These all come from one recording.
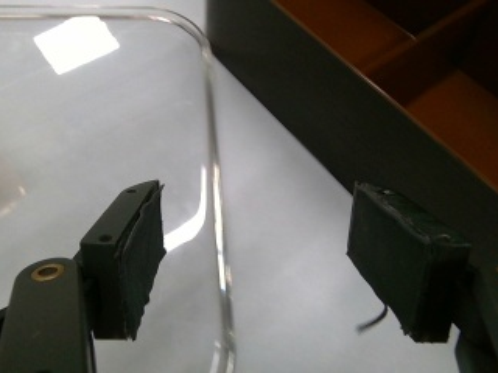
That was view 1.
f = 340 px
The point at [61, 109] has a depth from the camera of nineteen centimetres.
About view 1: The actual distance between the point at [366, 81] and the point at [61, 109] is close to sixteen centimetres.
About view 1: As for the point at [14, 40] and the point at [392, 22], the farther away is the point at [392, 22].
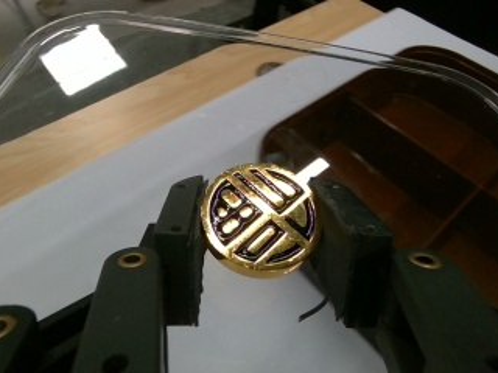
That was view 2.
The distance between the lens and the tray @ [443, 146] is thirty-four centimetres.
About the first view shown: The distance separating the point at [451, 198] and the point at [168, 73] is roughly seventeen centimetres.
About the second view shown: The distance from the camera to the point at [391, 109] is thirty-six centimetres.
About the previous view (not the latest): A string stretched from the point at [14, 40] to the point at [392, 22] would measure twenty-six centimetres.
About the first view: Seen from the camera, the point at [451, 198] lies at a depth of fourteen centimetres.
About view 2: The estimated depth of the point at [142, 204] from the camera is twenty-eight centimetres.
